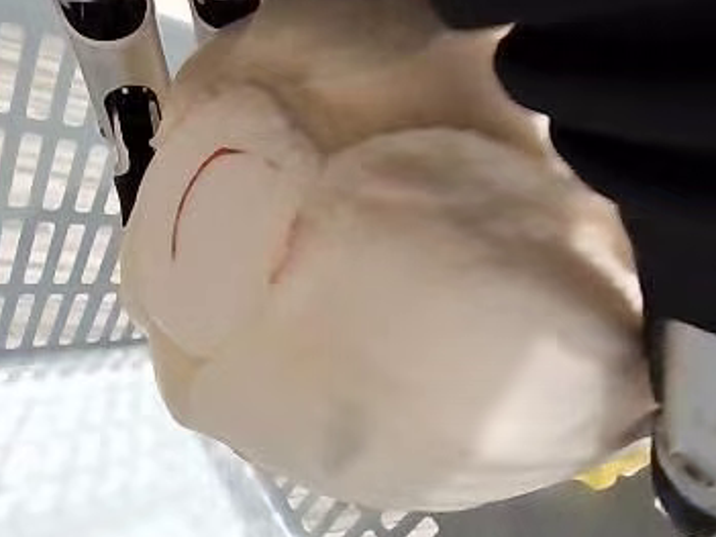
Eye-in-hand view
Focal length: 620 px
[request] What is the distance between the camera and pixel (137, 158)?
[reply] 14.9 cm.
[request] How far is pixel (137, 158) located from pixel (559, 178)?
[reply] 10.1 cm.
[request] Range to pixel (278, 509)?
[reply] 32.4 cm.
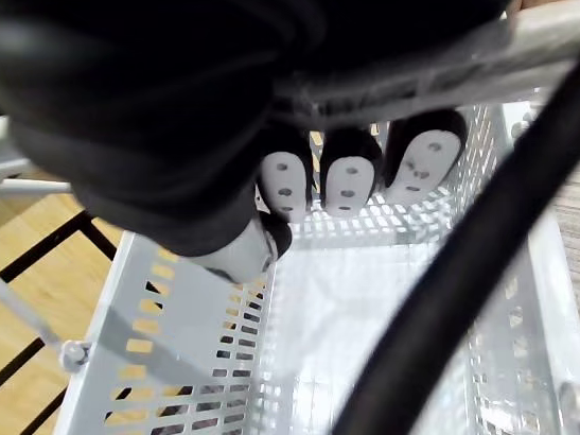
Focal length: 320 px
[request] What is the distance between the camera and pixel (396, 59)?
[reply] 6.5 cm.
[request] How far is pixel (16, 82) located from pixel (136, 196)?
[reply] 2.5 cm.
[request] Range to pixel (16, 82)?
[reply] 4.6 cm.
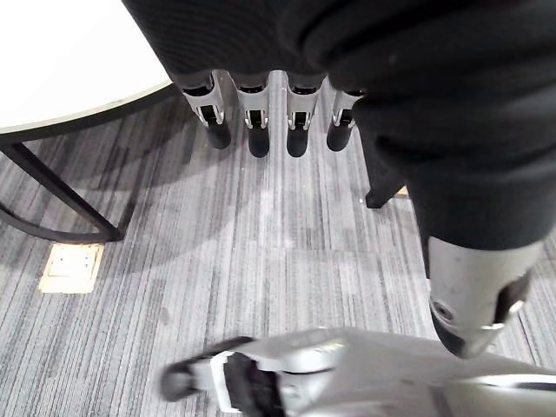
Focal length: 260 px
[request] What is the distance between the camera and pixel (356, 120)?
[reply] 6.9 cm.
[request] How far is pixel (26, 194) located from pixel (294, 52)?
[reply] 83.4 cm.
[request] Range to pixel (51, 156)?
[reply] 67.3 cm.
